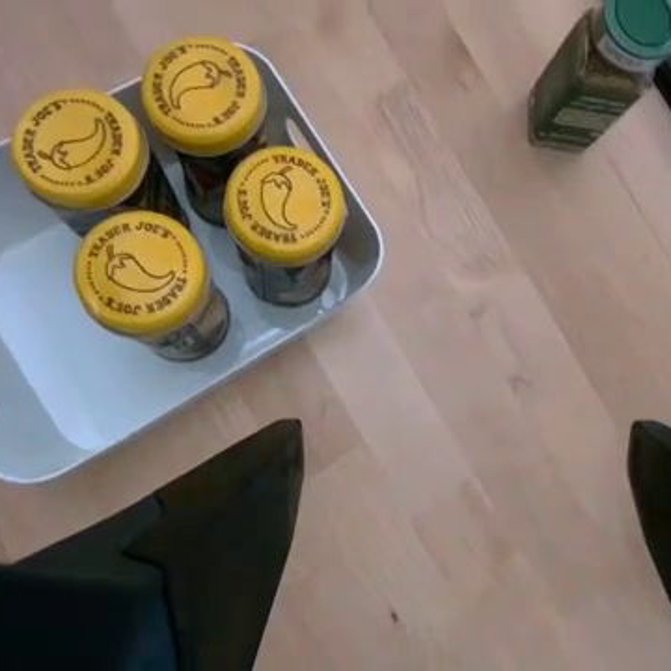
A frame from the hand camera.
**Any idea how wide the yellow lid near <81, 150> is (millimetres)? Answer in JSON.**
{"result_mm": 50}

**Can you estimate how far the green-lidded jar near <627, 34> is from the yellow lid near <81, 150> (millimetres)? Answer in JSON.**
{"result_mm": 256}

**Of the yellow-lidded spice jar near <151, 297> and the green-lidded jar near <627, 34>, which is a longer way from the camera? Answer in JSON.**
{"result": "green-lidded jar"}

